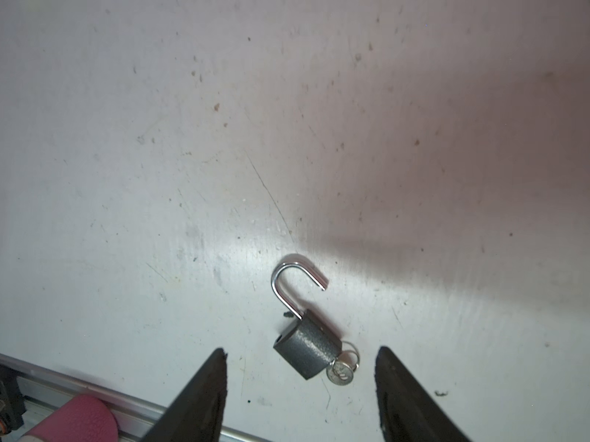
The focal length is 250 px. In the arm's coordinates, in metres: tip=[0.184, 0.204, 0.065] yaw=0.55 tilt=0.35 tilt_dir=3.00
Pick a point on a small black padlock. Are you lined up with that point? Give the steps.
Small black padlock: pixel (307, 344)
Going straight down, the gripper lands at: (319, 288)
Offset right in the image ≈ -0.005 m
Offset up in the image ≈ -0.030 m
Image right, in the arm's axes = (cos(yaw), sin(yaw)) = (cos(0.55), sin(0.55)) = (0.853, 0.523)
Image up, in the arm's axes = (-sin(yaw), cos(yaw)) = (-0.523, 0.853)
Move = offset right · image right + offset up · image up = -0.005 · (0.853, 0.523) + (-0.030) · (-0.523, 0.853) = (0.011, -0.028) m
Target = tip + move = (0.184, 0.204) + (0.011, -0.028) = (0.195, 0.176) m
Distance to move = √(0.011² + (-0.028)²) = 0.030 m
Lined up (within 0.02 m)? 0.030 ≥ 0.02, so no
